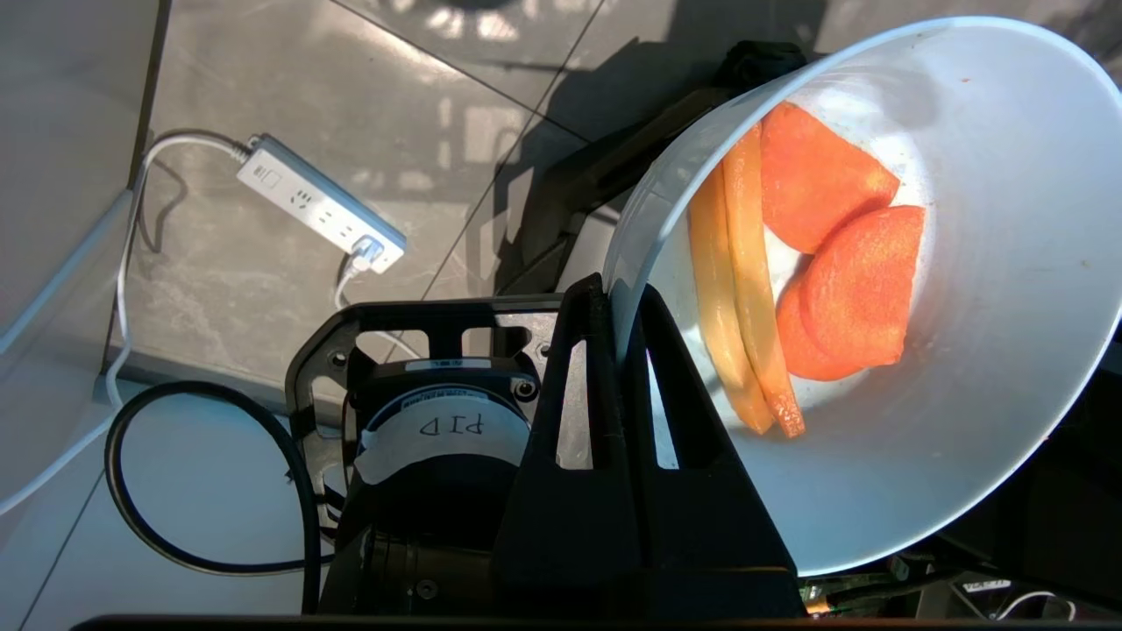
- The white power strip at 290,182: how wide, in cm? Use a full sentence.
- Measured across, the white power strip at 290,182 comes to 6.2 cm.
